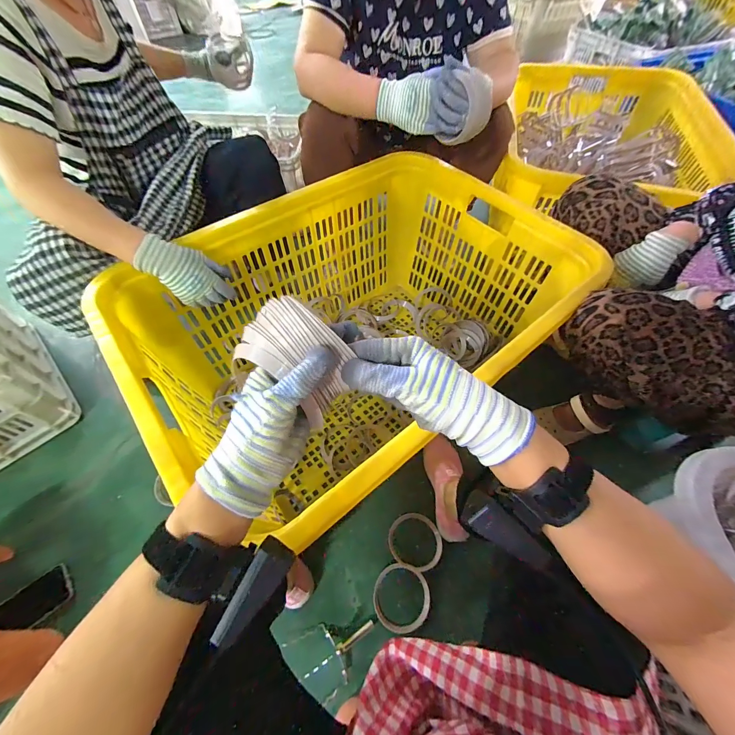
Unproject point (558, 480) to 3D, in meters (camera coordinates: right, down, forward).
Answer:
(0.145, 0.085, 0.243)

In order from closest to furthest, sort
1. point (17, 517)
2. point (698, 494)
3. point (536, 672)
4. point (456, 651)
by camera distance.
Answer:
point (536, 672) < point (456, 651) < point (698, 494) < point (17, 517)

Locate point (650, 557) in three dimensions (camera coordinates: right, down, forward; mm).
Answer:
(203, 136, 230)

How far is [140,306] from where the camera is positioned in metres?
0.624

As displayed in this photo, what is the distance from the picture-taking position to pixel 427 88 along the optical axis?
605 mm

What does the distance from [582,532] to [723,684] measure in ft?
0.348

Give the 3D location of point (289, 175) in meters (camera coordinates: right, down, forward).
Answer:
(-0.268, -0.660, 1.101)

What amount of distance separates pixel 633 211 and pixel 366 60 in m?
0.726

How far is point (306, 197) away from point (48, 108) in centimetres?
45.3

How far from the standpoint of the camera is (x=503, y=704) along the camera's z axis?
0.292m

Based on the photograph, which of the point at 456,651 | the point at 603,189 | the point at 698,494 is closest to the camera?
the point at 456,651

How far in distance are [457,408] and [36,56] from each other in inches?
34.61

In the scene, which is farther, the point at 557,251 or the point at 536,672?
the point at 557,251

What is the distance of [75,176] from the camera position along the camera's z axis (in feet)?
2.289

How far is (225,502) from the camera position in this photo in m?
0.227

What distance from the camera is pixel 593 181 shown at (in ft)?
2.189

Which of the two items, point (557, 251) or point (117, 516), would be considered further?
point (117, 516)

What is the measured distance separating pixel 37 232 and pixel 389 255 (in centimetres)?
81.3

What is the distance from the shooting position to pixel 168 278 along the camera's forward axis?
589 millimetres

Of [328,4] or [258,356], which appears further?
[328,4]

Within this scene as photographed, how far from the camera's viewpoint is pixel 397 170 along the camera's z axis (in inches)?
31.72

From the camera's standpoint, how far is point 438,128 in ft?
2.101

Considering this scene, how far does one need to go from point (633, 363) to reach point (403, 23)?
93.2 cm
